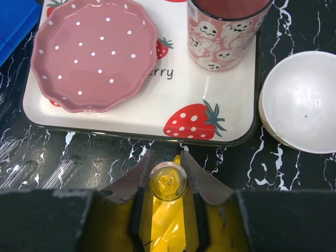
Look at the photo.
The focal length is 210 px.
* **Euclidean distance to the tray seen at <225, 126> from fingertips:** 16.3 cm
